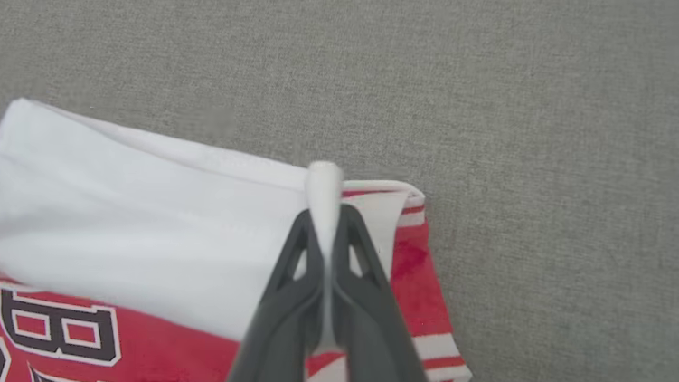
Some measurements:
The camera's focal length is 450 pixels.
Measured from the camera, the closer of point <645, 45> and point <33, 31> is point <645, 45>.
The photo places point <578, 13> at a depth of 0.194 m.
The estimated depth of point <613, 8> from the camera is 0.192 m.
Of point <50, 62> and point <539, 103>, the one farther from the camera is point <50, 62>.
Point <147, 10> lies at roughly 0.244 m from the camera.
